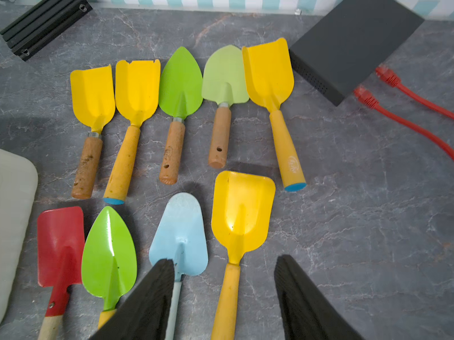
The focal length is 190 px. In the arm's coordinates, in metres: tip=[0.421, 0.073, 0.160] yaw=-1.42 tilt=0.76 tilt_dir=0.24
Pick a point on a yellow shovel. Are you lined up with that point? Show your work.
Yellow shovel: at (241, 218)
Going straight down, the gripper lands at: (235, 247)
Error right in the picture ≈ 0.008 m
Error up in the picture ≈ 0.032 m
Picture right, in the arm's axes = (cos(yaw), sin(yaw)) = (cos(-1.42), sin(-1.42)) = (0.150, -0.989)
Picture up, in the arm's axes = (-sin(yaw), cos(yaw)) = (0.989, 0.150)
Move = error right × picture right + error up × picture up = 0.008 × (0.150, -0.989) + 0.032 × (0.989, 0.150) = (0.033, -0.003) m
Goal = tip + move = (0.421, 0.073) + (0.033, -0.003) = (0.454, 0.070) m
Length of the move = √(0.033² + (-0.003)²) = 0.033 m
Lined up (within 0.02 m)? 0.033 ≥ 0.02, so no
